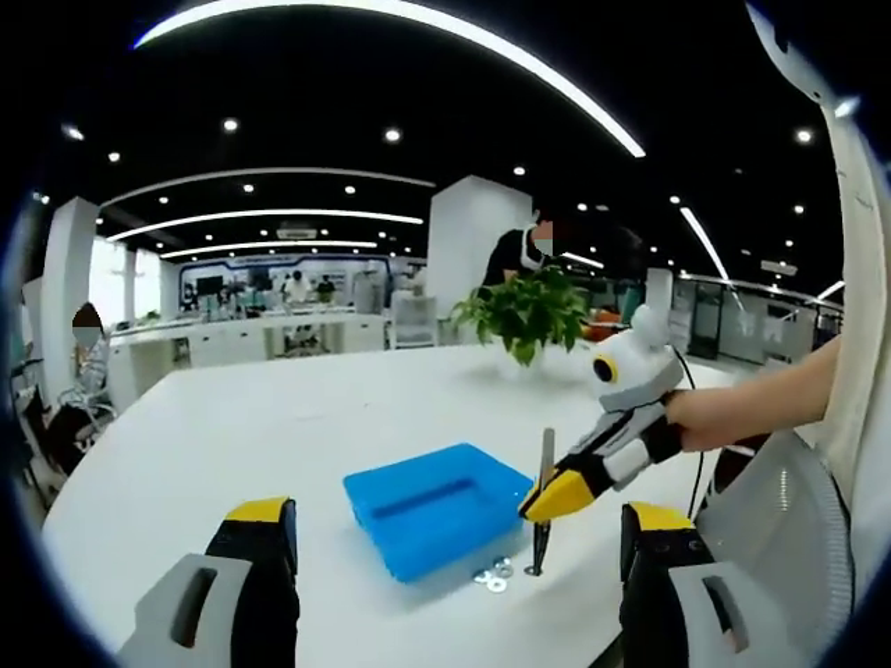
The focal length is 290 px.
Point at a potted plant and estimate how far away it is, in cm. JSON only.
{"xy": [533, 312], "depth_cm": 72.8}
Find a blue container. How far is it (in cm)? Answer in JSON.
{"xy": [428, 508], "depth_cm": 30.6}
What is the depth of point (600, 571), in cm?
20.7
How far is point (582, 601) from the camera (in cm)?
17.6
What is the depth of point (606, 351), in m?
0.225
